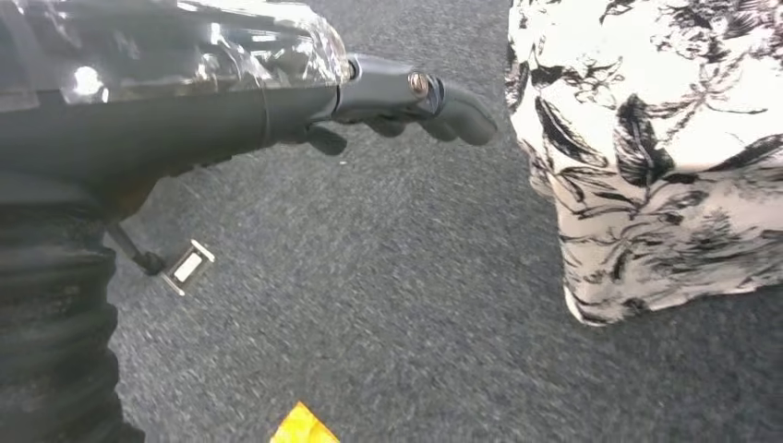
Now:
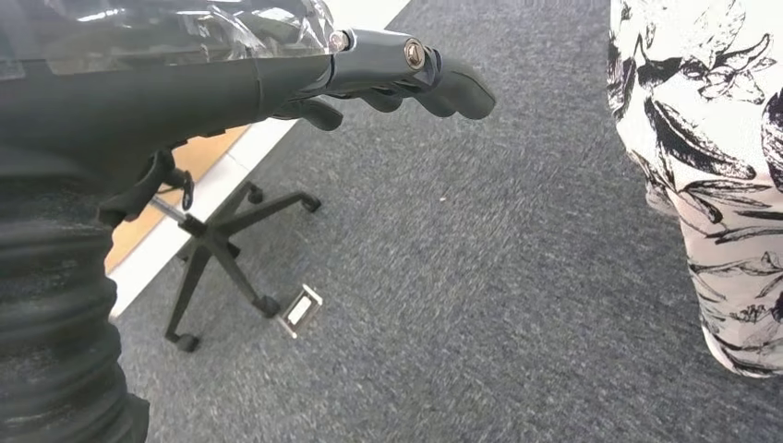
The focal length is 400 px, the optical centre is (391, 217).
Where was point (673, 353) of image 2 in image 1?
[525, 301]
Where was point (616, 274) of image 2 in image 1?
[489, 238]
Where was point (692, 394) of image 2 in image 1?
[534, 333]
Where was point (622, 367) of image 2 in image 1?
[487, 314]
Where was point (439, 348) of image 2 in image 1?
[332, 302]
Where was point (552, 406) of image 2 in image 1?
[429, 348]
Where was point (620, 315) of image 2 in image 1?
[489, 272]
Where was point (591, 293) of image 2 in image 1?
[468, 253]
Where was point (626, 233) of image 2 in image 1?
[500, 204]
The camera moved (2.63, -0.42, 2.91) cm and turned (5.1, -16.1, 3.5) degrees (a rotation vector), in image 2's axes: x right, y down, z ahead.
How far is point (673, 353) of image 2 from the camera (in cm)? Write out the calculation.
Same point in image 1: (525, 301)
Lens distortion: small
Without the rotation = (525, 301) rotated by (-5.1, 16.1, -3.5) degrees = (680, 342)
Disparity in y = 342 - 353 = -11 px
Pixels from centre = 342 - 217 = 125 px
Depth = (focal length · move down - pixels from centre · move ahead) / disparity = (400 · (-0.42) - 125 · 2.91) / (-11) = (-168 - 363.75) / (-11) = -531.75 / (-11) = 48.3 cm
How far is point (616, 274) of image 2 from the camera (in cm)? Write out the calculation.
Same point in image 1: (489, 238)
Lens distortion: small
Without the rotation = (489, 238) rotated by (-5.1, 16.1, -3.5) degrees = (625, 268)
Disparity in x = 625 - 616 = 9 px, too small to triangulate
Estimated depth ≈ 56.5 cm
